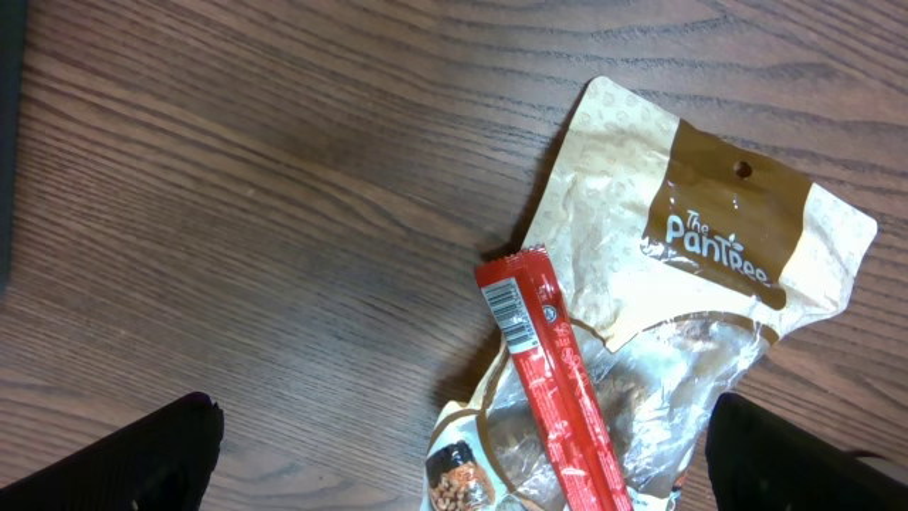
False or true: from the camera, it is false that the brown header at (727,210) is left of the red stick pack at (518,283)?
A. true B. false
A. true
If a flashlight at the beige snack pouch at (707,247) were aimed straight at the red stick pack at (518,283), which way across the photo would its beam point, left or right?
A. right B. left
B. left
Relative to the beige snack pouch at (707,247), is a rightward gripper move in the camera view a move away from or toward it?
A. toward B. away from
A. toward
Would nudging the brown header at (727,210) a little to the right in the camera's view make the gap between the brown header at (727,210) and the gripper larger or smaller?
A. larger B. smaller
A. larger
